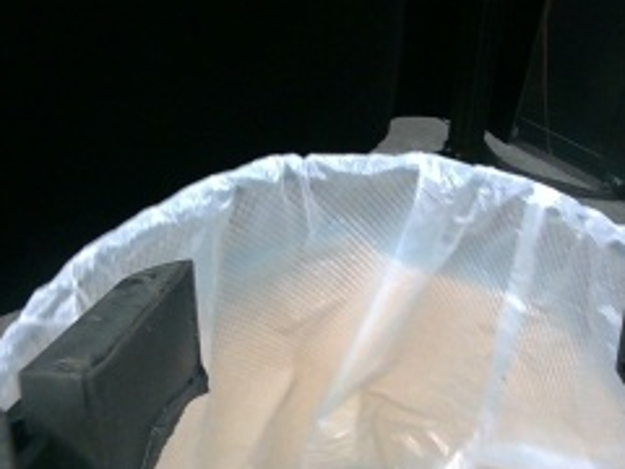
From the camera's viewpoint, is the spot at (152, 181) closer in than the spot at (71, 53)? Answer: No
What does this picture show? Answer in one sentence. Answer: It shows a close view into a bin lined with a translucent plastic bag, with a gripper's finger at the lower left.
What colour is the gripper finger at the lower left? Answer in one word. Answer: Black
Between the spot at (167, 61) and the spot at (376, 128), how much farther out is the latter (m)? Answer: That's about 0.385 m.
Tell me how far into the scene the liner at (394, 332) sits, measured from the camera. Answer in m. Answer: 0.282 m.
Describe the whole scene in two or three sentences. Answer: A round bin with a mesh-like side is lined with a thin, translucent plastic bag folded over its rim. A dark gripper finger reaches in at the lower left, with a sliver of another dark part at the right edge. The background is mostly black, with some grey surface visible behind the bin.
